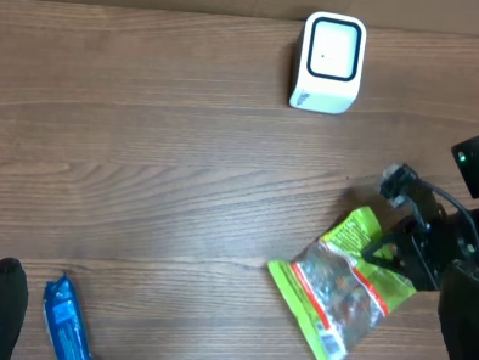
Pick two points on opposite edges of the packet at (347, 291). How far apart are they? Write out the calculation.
Real size ≈ 13.0 cm
Edge pixels: (319, 239), (369, 331)
Size in the image = √((369 - 319)² + (331 - 239)²) = 105 px
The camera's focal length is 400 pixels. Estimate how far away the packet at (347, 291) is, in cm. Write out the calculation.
Distance = focal length · real size / size in the image = 400 · 13.0 / 105 = 49.5 cm
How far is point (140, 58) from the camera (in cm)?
58.8
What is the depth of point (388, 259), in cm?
48.5
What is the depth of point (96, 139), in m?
0.541
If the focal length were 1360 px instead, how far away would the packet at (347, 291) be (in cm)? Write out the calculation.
Distance = focal length · real size / size in the image = 1360 · 13.0 / 105 = 168.4 cm
